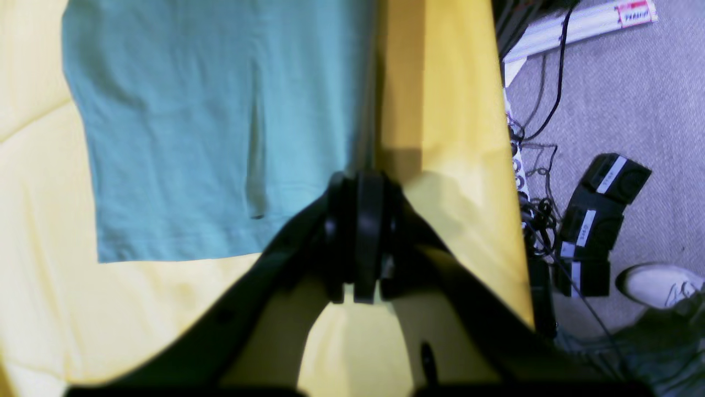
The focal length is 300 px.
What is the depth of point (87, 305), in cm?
25.6
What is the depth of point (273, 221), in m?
0.20
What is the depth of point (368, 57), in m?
0.16
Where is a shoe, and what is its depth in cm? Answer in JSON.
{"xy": [655, 280], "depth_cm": 74.2}
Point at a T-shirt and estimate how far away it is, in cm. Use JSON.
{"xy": [209, 121], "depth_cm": 19.5}
